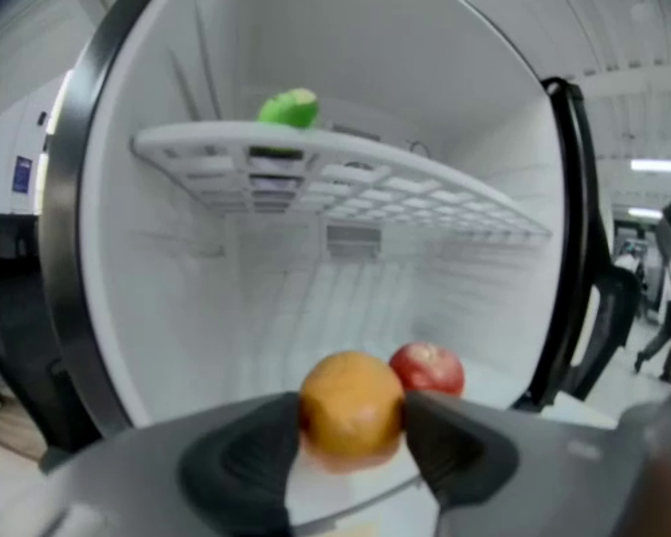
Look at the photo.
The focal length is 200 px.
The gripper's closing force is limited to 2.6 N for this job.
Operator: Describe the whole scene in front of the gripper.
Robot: A gripper with dark fingertips holds a round orange fruit in front of an open white fridge compartment. A red, apple-like fruit sits just behind it, and a bright green object rests on the white wire-style shelf above. Around the fridge is a bright indoor space with ceiling lights and part of a person at the right edge.
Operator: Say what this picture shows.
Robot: It shows a gripper holding an orange fruit at the opening of a nearly empty white fridge compartment.
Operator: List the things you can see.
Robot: An orange fruit, a red fruit, a green object, a white slotted shelf, an open fridge compartment, gripper fingers, ceiling lights and part of a person are in view.
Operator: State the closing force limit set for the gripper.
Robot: The closing force limit is 2.6 N.
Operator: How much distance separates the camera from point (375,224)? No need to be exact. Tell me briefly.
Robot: 0.29 meters.
